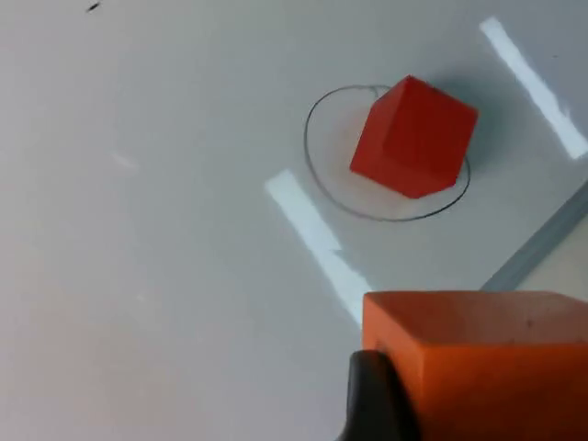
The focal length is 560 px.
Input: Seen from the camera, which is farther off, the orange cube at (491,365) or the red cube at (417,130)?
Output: That would be the red cube.
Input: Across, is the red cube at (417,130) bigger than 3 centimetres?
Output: Yes
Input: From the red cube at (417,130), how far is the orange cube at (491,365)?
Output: They're about 25 centimetres apart.
